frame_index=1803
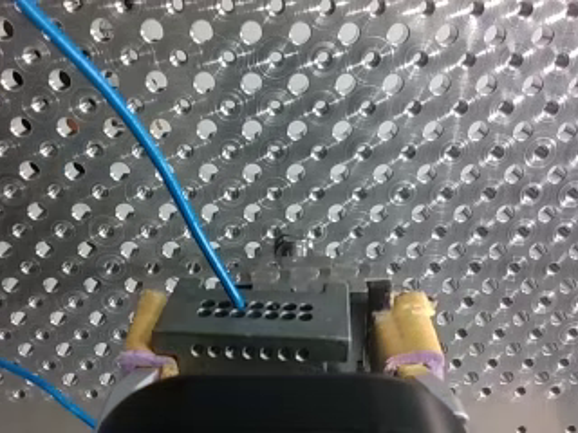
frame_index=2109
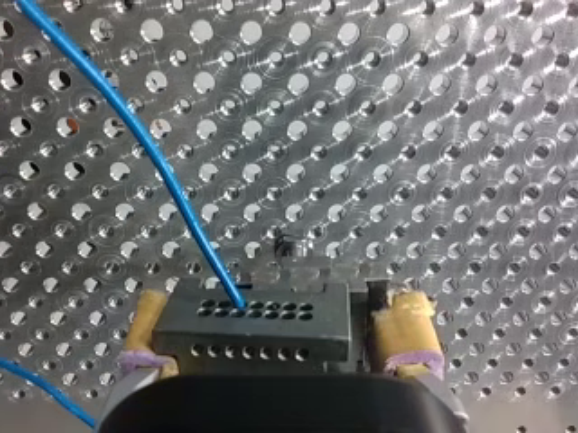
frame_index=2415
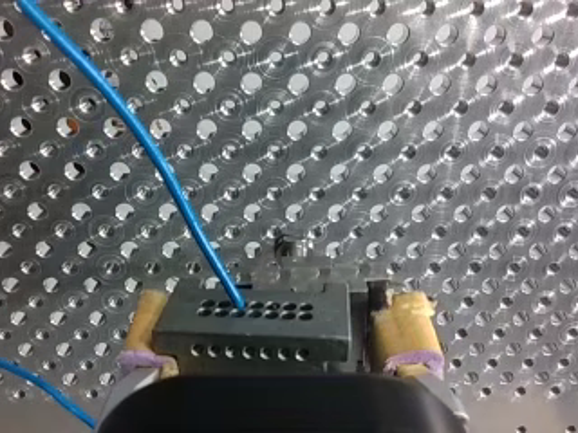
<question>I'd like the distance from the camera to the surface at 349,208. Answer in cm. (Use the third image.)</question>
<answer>26.0 centimeters</answer>
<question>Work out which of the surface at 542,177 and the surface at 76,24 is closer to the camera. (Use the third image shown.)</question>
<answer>the surface at 76,24</answer>
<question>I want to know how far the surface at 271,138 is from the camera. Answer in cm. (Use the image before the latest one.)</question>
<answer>24.4 centimeters</answer>
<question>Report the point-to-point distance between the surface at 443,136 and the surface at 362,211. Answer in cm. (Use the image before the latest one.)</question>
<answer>5.0 centimeters</answer>
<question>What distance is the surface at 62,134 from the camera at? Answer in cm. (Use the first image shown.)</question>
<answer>23.8 centimeters</answer>
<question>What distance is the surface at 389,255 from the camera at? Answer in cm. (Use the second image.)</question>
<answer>27.2 centimeters</answer>
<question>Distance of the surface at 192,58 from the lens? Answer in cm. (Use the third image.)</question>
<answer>22.8 centimeters</answer>
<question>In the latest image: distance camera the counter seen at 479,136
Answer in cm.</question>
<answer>24.9 centimeters</answer>
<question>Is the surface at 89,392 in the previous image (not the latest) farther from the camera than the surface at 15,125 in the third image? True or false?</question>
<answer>true</answer>
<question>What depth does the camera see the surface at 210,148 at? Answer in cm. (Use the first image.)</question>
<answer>24.5 centimeters</answer>
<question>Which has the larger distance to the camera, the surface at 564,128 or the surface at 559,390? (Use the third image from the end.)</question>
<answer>the surface at 559,390</answer>
